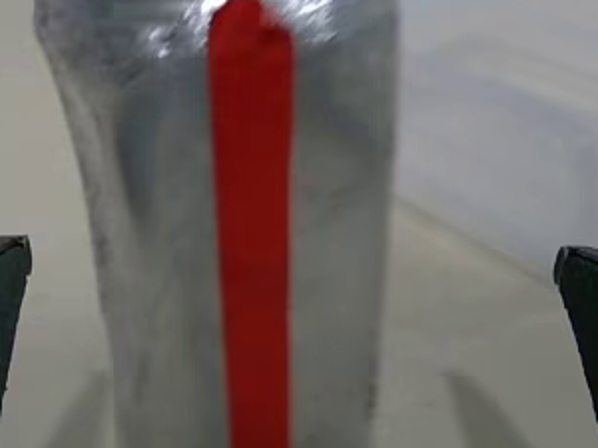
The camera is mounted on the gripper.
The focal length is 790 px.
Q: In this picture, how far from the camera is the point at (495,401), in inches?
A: 5.9 inches.
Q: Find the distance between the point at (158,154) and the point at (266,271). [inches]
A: 0.8 inches.
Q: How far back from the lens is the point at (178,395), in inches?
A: 4.3 inches.
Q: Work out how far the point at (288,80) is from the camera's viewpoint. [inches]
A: 3.3 inches.
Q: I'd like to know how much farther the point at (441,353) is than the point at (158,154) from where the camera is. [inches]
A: 2.8 inches.
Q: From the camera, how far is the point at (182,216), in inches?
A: 3.7 inches.
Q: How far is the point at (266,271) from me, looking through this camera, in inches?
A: 3.8 inches.
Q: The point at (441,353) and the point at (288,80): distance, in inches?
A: 3.6 inches.
